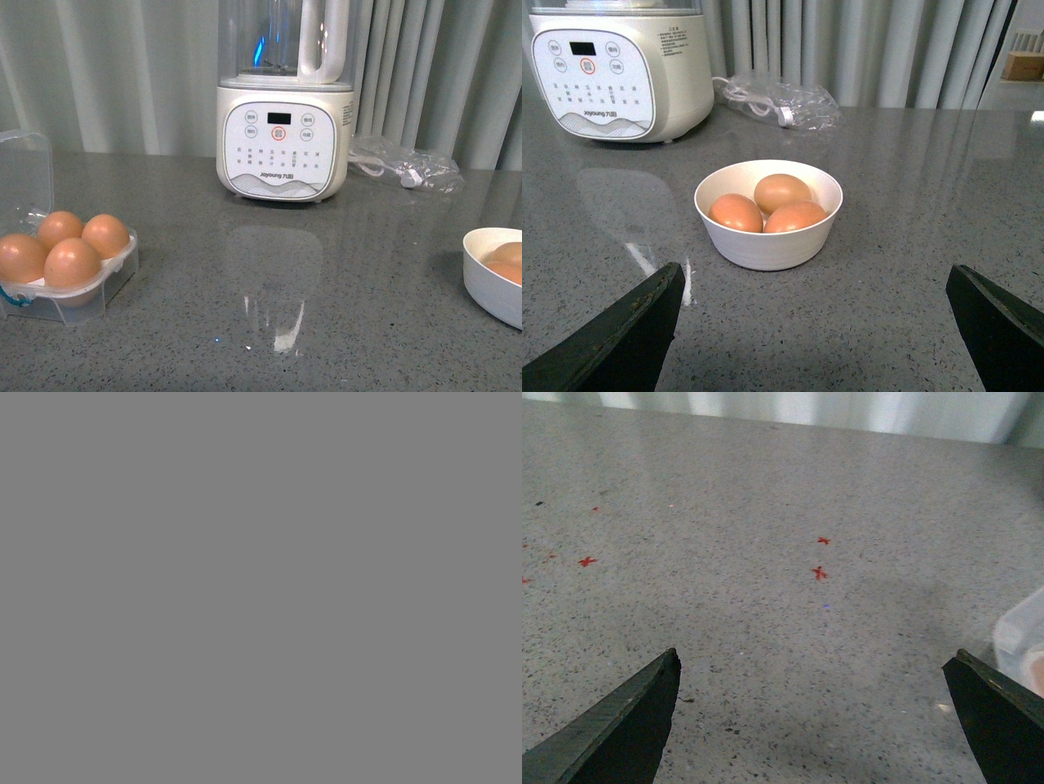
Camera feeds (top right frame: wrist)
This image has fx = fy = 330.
how far till the fingertips are even with the bowl at (727,237) Answer: ~10.7 cm
L/R offset to the bowl at (727,237) from the tips? Answer: 4.8 cm to the left
